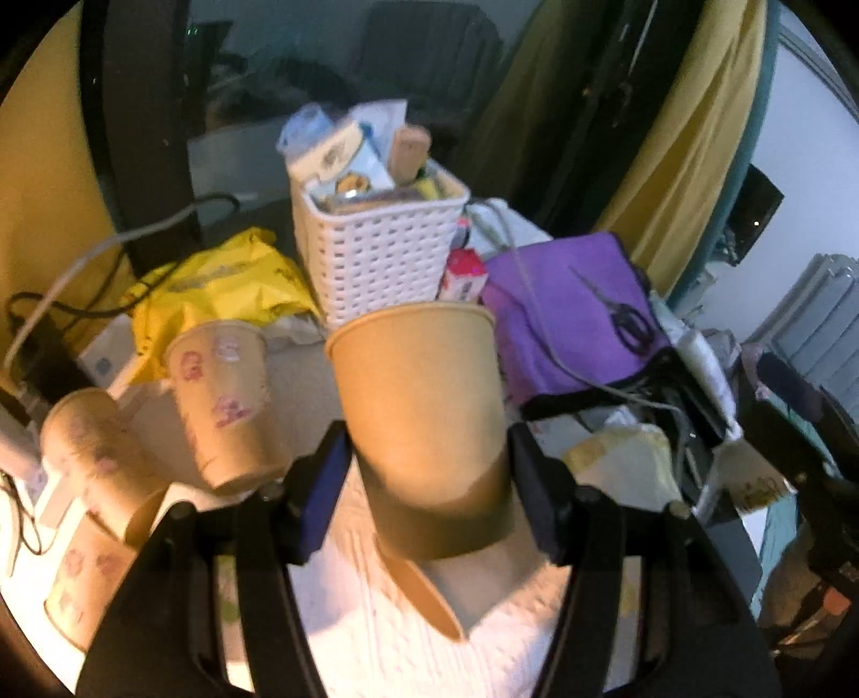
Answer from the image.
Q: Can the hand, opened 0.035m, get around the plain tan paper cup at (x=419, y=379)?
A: No
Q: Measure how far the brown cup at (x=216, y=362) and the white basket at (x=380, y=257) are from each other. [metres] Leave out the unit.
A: 0.114
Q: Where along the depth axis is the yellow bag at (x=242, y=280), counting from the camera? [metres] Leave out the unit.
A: 0.185
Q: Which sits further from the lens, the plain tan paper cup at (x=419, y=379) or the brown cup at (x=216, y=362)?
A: brown cup
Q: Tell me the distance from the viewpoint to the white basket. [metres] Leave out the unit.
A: 0.196
